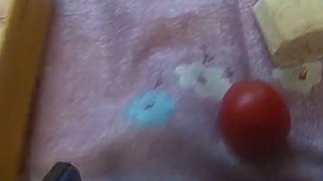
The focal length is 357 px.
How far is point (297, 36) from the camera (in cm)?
14.9
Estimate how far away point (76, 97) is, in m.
0.162
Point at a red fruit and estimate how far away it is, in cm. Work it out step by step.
Pixel: (254, 117)
Edges: (254, 79), (254, 160)
Span in pixels = 160 - 79 = 81 px
Physical span ~ 3.3 cm
Distance from the camera = focal length * physical span / span in pixels = 357 * 3.3 / 81 = 14.5 cm
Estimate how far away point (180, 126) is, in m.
0.154
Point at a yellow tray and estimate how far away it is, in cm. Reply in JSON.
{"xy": [5, 67], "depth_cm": 13.2}
